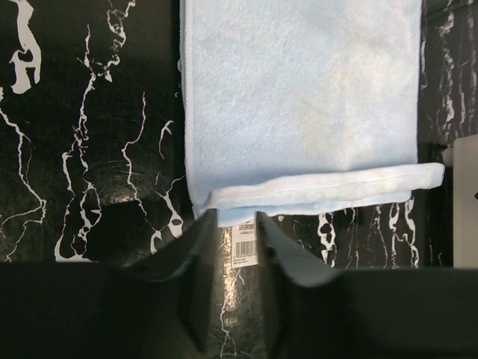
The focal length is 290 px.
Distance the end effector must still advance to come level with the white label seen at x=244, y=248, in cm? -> about 3.1 cm
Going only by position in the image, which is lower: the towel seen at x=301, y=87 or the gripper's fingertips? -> the gripper's fingertips
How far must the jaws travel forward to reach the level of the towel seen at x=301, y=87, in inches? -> about 6.3 in
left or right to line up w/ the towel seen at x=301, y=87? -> right
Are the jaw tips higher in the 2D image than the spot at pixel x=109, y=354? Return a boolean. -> true
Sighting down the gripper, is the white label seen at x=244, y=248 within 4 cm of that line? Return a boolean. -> false
